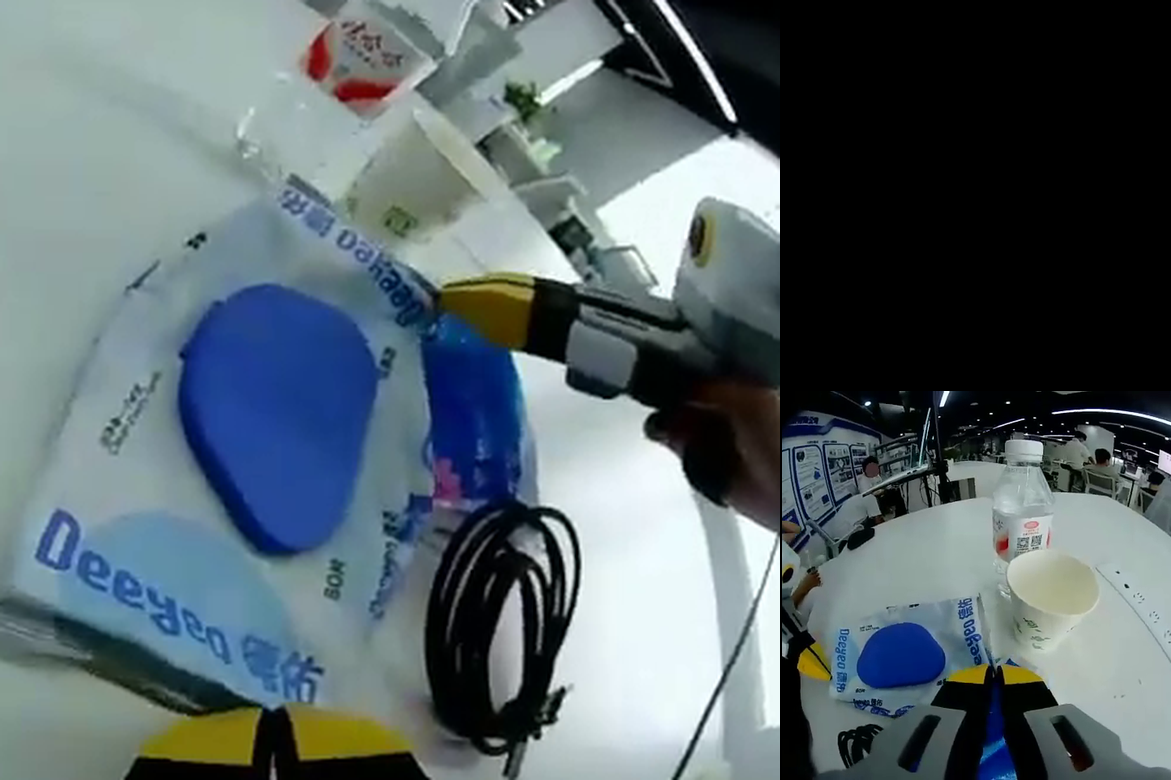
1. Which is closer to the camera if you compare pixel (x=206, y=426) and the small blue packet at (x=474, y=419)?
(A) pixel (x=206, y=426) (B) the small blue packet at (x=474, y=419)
A
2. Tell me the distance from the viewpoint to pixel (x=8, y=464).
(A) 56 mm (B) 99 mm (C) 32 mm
B
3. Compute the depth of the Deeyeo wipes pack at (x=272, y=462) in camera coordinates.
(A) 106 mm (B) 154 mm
B
